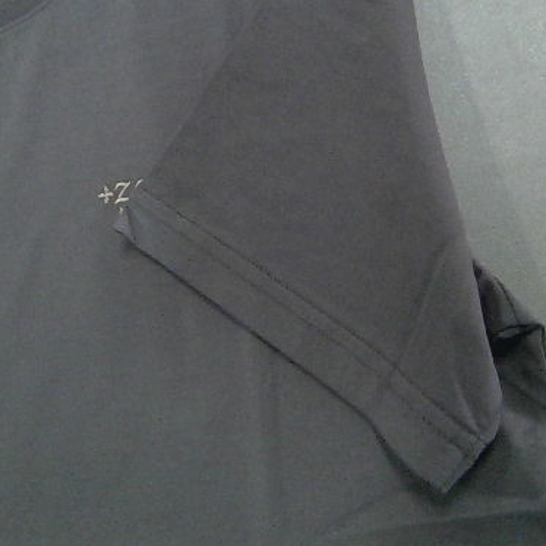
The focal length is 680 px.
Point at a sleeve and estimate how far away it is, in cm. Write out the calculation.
Position in the image: (299, 201)
Edges: (123, 234), (446, 169)
Apparent span = sqrt((446 - 123)^2 + (234 - 169)^2) = 329 px
True span ≈ 14.1 cm
Depth = focal length * true span / apparent span = 680 * 14.1 / 329 = 29.1 cm
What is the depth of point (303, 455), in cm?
25.6
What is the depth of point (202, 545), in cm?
26.1
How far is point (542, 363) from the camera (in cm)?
23.5
